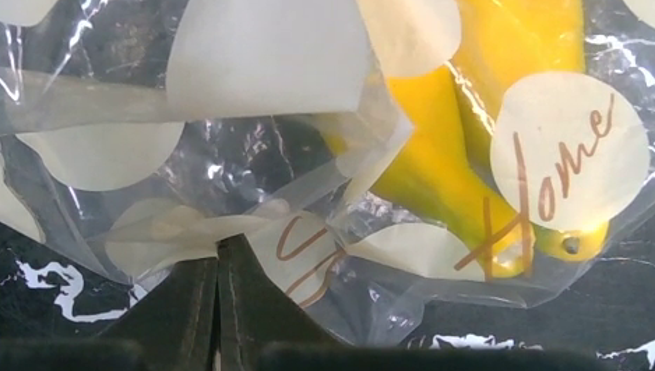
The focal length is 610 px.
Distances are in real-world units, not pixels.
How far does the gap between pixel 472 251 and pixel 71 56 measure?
80 mm

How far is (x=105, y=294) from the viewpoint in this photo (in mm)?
195

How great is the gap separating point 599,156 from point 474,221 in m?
0.02

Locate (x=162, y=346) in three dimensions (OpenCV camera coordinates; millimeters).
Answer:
(-21, 21, 76)

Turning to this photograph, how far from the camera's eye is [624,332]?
0.685 feet

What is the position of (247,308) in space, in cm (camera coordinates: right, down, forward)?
(-1.2, 1.9, 9.2)

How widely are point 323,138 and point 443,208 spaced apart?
0.091ft

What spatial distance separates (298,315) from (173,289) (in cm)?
2.3

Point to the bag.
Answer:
(52, 29)

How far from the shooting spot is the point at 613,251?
0.20 meters

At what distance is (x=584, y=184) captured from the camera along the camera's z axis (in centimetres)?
11.6

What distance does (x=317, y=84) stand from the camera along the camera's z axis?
91 millimetres

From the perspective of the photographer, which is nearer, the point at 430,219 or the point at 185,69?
the point at 185,69

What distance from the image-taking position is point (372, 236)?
117 mm

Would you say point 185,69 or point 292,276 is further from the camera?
point 292,276

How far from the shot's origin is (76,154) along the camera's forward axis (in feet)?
0.31

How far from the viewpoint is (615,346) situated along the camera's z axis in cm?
20.9

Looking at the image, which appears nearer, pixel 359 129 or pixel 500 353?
pixel 500 353
